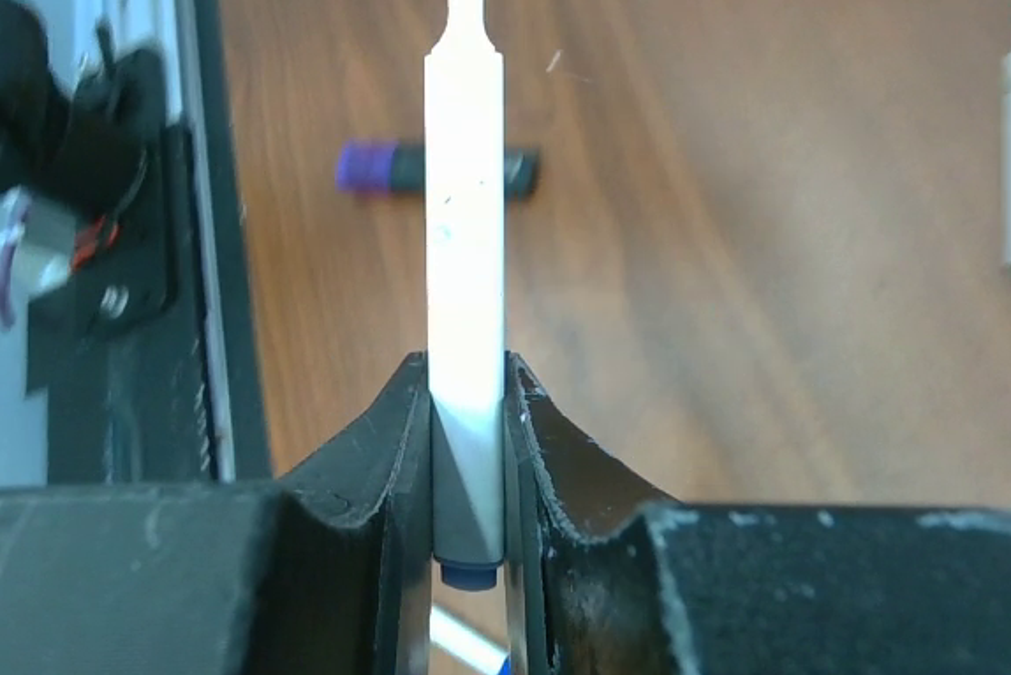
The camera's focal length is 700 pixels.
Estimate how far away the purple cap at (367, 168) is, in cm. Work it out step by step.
Real size ≈ 2.5 cm
Edge pixels: (367, 143), (367, 191)
Apparent size = 191 − 143 = 48 px
Distance from the camera = focal length × real size ÷ apparent size = 700 × 2.5 ÷ 48 = 36.5 cm
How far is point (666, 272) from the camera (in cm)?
29.5
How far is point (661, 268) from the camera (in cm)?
29.6
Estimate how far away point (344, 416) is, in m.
0.33
